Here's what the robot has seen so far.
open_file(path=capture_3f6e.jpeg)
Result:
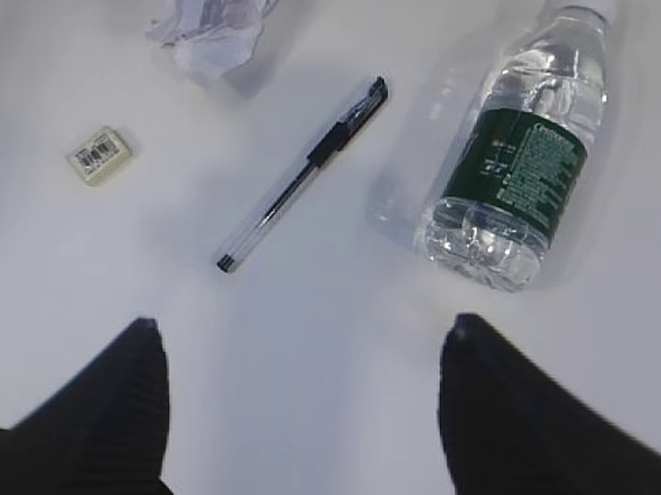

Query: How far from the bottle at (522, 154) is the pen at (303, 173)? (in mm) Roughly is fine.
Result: 126mm
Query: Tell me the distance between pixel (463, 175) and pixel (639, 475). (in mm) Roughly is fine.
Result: 281mm
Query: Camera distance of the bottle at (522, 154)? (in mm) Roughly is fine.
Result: 336mm
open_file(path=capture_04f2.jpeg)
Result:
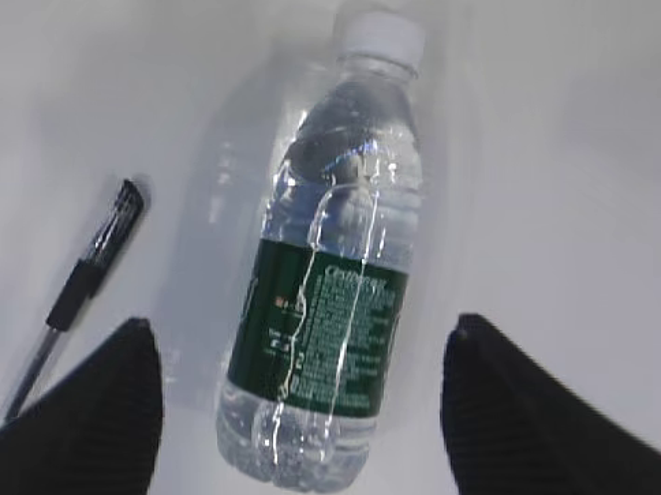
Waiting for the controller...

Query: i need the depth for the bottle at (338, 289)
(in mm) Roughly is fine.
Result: 239mm
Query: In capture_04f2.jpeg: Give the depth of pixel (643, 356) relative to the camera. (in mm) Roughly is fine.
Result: 301mm
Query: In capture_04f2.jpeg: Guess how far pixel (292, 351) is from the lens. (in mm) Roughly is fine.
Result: 238mm
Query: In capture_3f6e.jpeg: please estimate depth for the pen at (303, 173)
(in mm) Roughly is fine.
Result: 395mm
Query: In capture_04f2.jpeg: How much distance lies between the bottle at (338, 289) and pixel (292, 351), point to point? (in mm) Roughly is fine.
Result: 27mm
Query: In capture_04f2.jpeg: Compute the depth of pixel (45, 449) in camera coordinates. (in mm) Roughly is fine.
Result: 78mm
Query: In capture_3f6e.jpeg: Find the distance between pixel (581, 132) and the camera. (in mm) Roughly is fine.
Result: 347mm
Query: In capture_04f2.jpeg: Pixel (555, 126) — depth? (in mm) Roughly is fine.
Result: 300mm
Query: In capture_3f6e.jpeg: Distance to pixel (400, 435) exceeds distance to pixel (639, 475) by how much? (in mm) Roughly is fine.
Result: 294mm
